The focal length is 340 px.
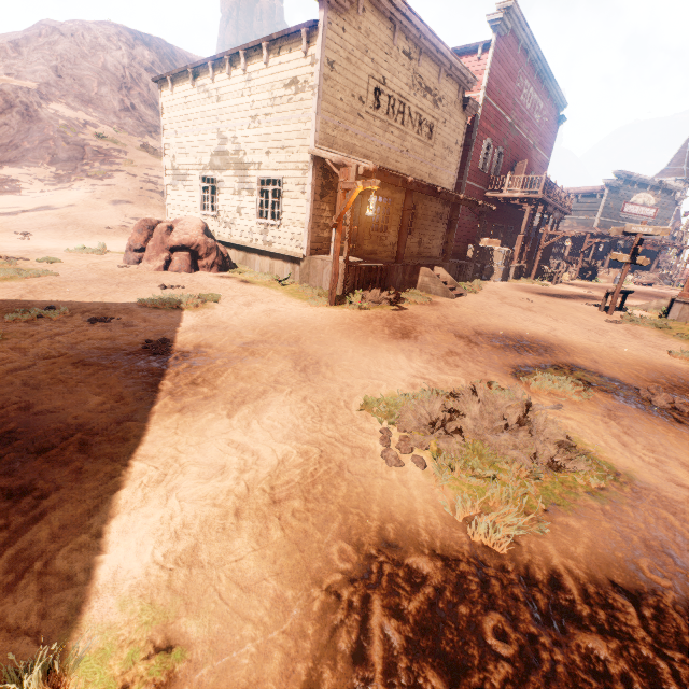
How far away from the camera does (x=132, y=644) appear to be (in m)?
1.72

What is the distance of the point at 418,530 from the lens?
2578 millimetres

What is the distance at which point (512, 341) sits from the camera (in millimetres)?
8078

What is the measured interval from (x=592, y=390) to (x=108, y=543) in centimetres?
650

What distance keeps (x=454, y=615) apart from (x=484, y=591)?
29 cm

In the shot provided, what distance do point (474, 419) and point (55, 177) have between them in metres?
35.3

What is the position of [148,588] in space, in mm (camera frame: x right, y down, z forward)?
(-1130, 1402, 1981)

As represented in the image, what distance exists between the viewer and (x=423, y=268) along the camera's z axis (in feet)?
42.4

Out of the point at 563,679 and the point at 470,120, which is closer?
the point at 563,679

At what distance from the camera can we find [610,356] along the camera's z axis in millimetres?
7793

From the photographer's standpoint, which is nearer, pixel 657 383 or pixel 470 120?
pixel 657 383

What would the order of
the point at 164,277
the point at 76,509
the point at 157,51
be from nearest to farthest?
the point at 76,509 < the point at 164,277 < the point at 157,51

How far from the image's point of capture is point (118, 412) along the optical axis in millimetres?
3617

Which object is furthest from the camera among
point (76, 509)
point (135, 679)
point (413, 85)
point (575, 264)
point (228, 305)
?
point (575, 264)

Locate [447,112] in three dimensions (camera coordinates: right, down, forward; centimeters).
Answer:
(452, -1021, 1516)

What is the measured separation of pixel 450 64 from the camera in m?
13.9

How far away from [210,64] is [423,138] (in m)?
8.53

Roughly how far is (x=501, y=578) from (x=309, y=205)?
34.9 ft

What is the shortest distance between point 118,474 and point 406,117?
14.8 m

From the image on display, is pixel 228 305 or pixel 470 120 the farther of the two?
pixel 470 120

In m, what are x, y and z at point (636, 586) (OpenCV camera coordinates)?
(1.97, 1.63, 2.32)

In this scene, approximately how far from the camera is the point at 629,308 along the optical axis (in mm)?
14914

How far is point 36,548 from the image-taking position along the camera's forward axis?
2.13 meters
